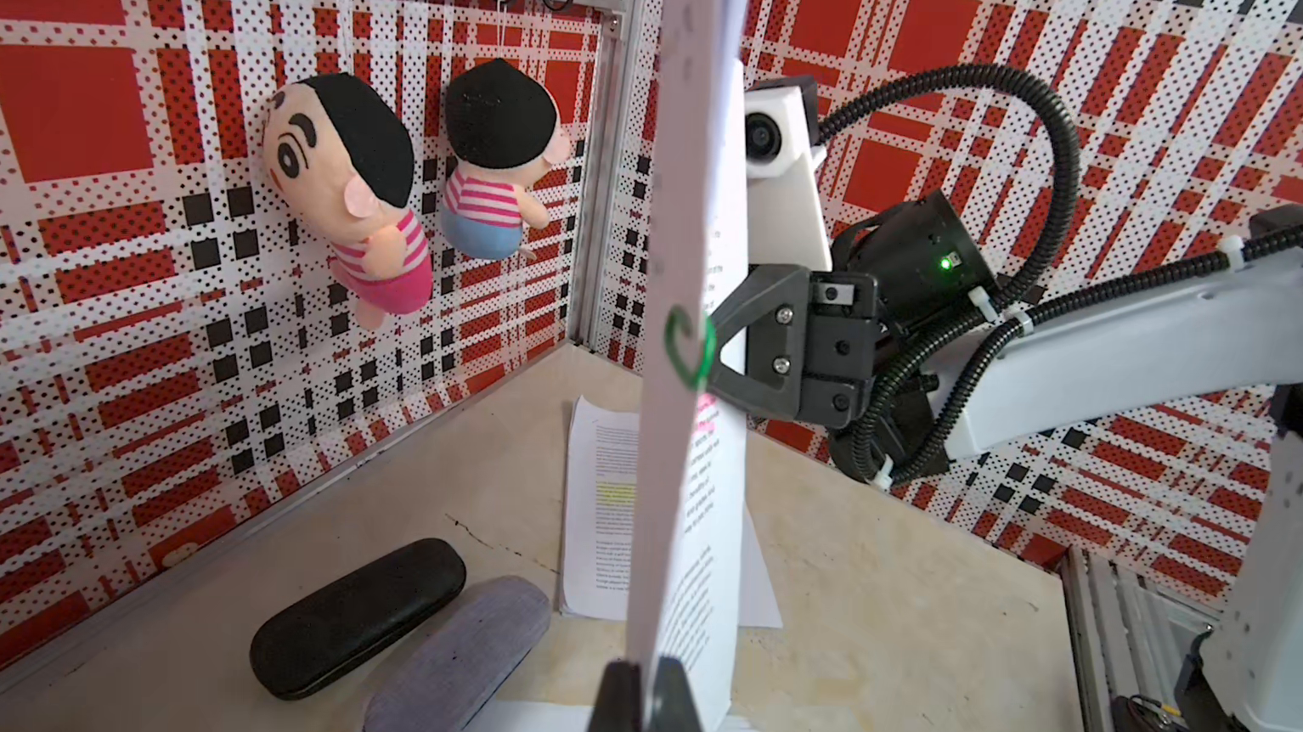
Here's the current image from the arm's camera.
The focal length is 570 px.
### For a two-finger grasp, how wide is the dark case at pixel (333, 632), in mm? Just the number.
63

